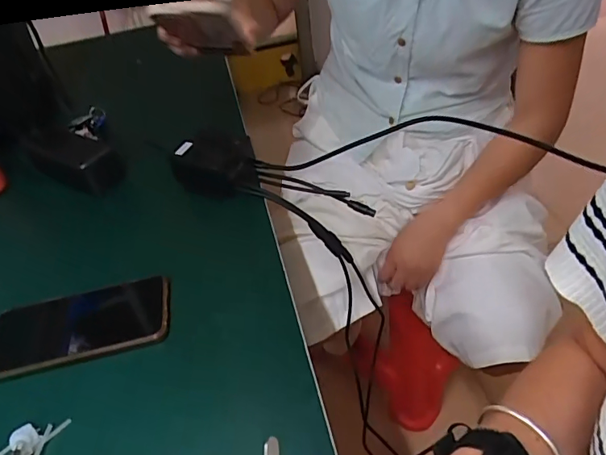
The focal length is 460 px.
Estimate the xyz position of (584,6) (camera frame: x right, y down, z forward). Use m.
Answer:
(0.345, -0.270, 0.568)

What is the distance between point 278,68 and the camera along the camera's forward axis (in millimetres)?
1980

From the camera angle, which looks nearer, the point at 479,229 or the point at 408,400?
the point at 479,229

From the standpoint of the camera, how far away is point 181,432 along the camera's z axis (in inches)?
13.97

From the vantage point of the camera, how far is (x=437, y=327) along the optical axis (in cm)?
70.2

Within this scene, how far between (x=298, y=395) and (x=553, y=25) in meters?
0.538

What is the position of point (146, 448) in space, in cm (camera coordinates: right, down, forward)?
(-11.6, 16.4, 34.4)

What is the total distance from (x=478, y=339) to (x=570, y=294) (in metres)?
0.332

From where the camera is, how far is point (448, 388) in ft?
3.382

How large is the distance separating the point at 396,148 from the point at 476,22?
22.4 centimetres

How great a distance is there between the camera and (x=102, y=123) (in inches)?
27.65

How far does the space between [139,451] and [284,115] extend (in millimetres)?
1770

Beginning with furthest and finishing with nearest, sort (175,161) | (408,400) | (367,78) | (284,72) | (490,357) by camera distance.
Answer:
(284,72) → (408,400) → (367,78) → (490,357) → (175,161)

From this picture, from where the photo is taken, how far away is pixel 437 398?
1.030 metres

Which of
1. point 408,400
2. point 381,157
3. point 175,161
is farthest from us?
point 408,400

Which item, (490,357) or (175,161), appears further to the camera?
(490,357)

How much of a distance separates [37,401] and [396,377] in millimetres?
760

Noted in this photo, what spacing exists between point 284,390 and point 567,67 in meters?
0.586

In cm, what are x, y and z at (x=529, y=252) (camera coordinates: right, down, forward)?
(32.8, 3.6, 67.2)

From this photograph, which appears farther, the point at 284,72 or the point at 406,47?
the point at 284,72

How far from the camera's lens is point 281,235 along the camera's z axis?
700mm

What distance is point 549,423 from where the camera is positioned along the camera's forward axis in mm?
321

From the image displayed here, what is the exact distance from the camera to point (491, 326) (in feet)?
2.092
